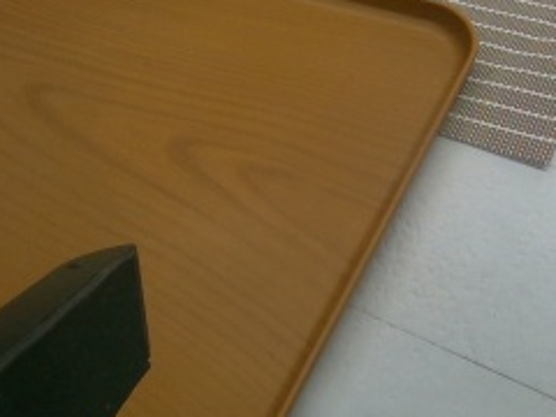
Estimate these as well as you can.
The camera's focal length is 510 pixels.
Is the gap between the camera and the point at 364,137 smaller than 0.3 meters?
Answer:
Yes
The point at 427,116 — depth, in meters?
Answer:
0.222 meters
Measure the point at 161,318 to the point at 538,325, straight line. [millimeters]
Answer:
140 millimeters
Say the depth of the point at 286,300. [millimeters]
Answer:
190 millimeters
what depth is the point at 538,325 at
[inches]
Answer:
6.6 inches
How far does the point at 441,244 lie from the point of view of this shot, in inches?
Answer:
7.5 inches
